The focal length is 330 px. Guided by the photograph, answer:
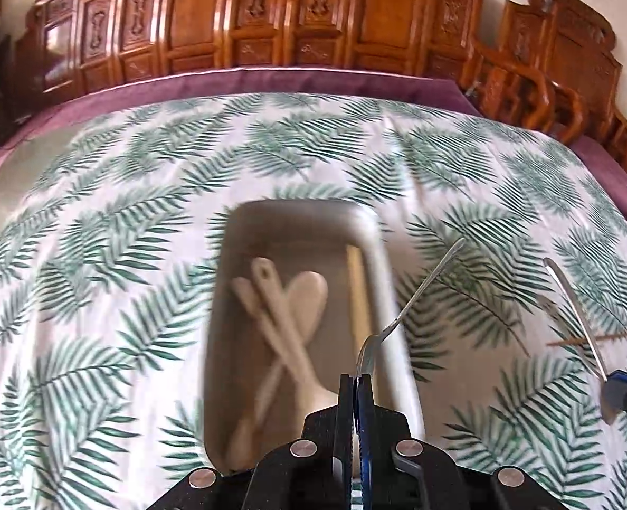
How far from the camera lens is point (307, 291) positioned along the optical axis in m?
0.247

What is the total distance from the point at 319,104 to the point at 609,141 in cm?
146.2

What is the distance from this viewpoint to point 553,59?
90.4 centimetres

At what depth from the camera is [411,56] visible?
100.6 centimetres

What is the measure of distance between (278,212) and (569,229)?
40.4cm

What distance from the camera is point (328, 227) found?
28.4 cm

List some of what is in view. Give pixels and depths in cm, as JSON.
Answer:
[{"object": "metal spoon", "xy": [411, 301], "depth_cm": 26.3}, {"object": "chopstick", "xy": [359, 293], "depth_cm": 26.6}, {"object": "grey utensil tray", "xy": [388, 282], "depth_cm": 22.0}]

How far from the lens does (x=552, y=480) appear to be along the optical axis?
0.157 meters

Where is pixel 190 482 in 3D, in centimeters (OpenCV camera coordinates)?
(-3.2, 5.2, 6.0)

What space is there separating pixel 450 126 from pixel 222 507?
612 mm

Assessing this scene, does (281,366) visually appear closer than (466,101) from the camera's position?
Yes

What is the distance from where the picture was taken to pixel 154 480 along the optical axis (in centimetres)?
16.4

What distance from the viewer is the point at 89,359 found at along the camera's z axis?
219mm

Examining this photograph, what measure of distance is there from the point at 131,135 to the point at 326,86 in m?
0.615

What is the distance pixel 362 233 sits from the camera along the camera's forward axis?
10.84 inches

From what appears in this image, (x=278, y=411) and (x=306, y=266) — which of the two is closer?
(x=278, y=411)

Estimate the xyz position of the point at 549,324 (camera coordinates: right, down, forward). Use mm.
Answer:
(234, 62, 256)

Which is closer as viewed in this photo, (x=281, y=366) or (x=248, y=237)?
(x=281, y=366)
